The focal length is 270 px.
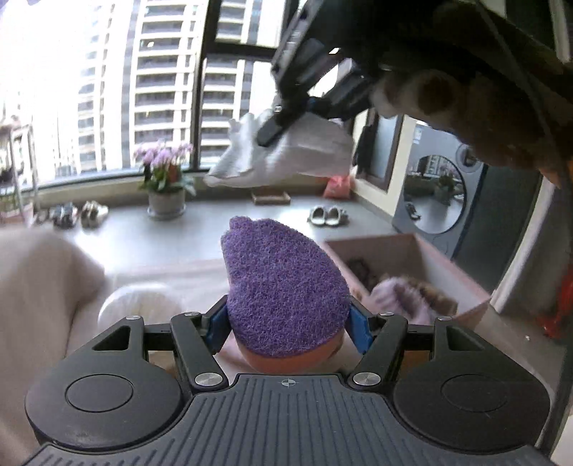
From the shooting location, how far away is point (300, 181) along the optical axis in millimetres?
2474

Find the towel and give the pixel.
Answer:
(287, 158)

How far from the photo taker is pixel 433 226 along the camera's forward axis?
1692 millimetres

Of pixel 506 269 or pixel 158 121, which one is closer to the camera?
pixel 506 269

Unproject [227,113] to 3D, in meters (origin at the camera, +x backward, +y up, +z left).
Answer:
(-2.086, 1.044, 0.527)

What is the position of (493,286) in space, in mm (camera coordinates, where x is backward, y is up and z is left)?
(-1243, -316, -1248)

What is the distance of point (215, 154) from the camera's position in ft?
7.29

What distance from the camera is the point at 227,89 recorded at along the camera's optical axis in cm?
197.1

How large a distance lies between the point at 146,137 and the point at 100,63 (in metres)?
0.81

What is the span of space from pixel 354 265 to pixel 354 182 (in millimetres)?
2252

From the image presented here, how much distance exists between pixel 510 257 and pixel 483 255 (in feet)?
0.74

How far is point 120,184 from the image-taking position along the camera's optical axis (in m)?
1.79

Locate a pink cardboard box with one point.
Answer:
(430, 265)

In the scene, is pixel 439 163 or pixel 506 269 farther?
pixel 439 163

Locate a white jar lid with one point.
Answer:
(140, 308)

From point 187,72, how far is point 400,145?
184.9 cm

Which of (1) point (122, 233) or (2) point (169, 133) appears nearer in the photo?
(1) point (122, 233)

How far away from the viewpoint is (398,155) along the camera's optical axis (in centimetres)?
198.4

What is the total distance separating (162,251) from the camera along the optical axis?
4.610ft

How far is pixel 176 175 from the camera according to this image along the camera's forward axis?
1744mm
